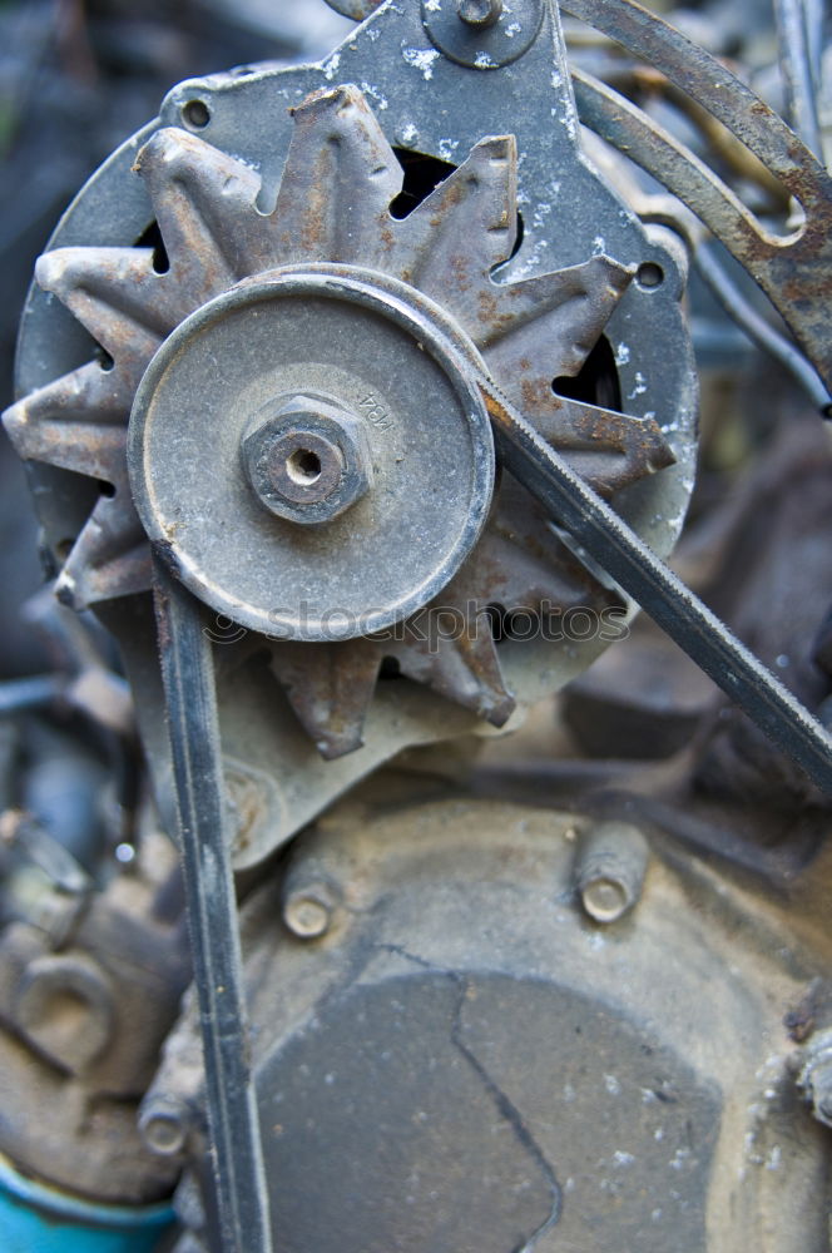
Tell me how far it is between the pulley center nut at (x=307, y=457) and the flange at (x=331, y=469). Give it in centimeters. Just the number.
0.6

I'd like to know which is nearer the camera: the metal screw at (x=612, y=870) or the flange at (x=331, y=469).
flange

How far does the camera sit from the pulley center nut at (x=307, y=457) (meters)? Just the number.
0.337

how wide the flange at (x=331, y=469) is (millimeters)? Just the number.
68

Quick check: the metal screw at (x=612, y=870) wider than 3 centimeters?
Nope.

